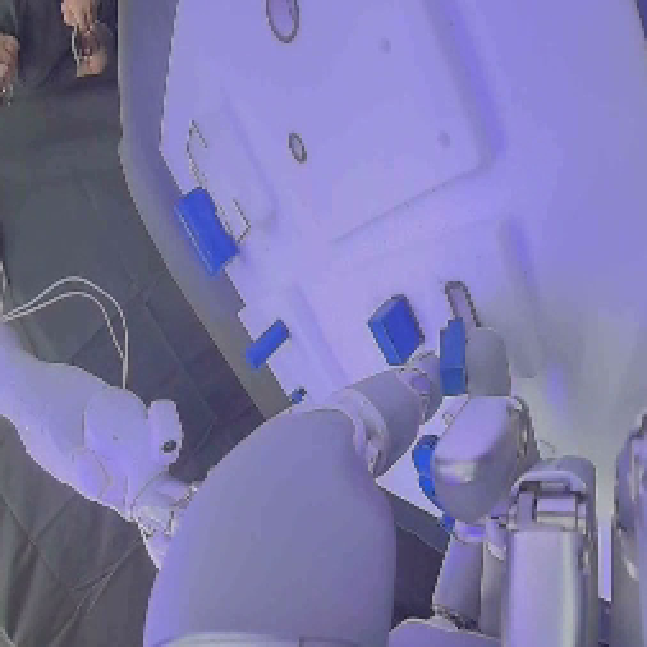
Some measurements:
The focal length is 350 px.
Input: How far does the camera sit from the surface at (558, 305)?
Output: 10.2 centimetres.
Input: The surface at (282, 382) — depth?
Output: 38.8 centimetres from the camera.
Input: What's farther from the viewpoint: the surface at (287, 70) or the surface at (487, 134)?
Output: Looks like the surface at (287, 70).
Input: How far away does the surface at (228, 310) sit from the point where this was shot?
Output: Close to 49.9 centimetres.
Input: When you look at this picture and think about how far things are from the camera, which would you say is nearer, the surface at (604, 502) or the surface at (274, 397)?
Output: The surface at (604, 502).
Input: Report the point-to-point distance between the surface at (282, 382) and the surface at (228, 310).
Output: 15.7 centimetres
